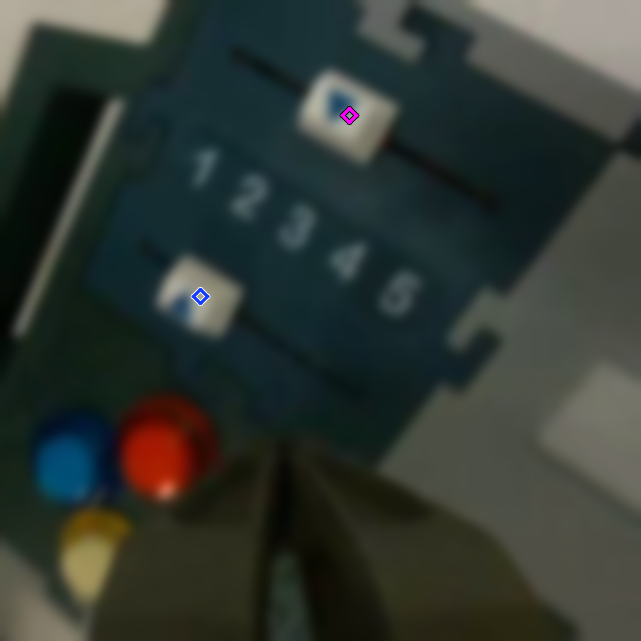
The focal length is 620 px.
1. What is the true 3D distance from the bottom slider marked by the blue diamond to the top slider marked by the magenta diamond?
Just about 5 cm.
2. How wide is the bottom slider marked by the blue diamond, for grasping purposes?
My estimate is 2 cm.
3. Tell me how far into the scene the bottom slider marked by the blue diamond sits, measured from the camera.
The depth is 15 cm.
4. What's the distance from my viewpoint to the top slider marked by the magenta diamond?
Looks like 13 cm.
